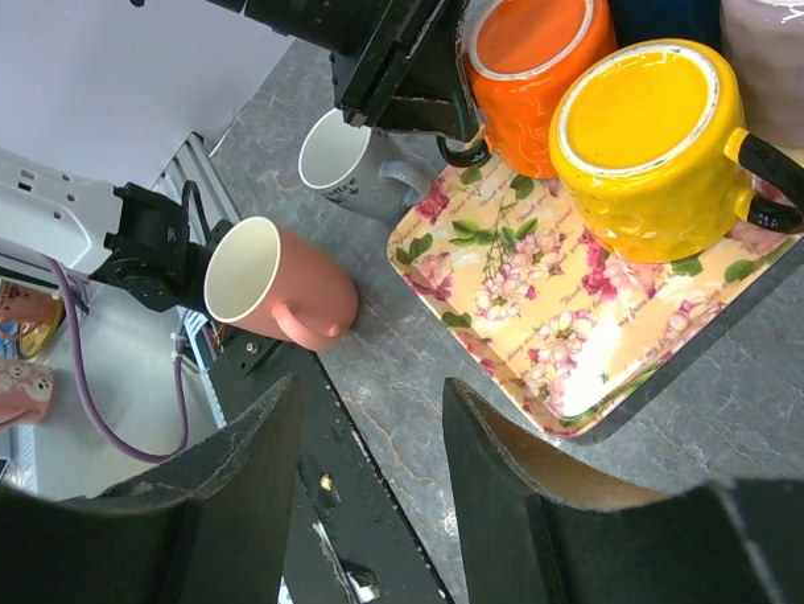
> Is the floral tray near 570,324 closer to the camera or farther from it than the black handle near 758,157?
farther
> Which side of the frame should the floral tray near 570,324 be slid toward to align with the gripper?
left
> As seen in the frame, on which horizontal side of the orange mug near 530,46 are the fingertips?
left
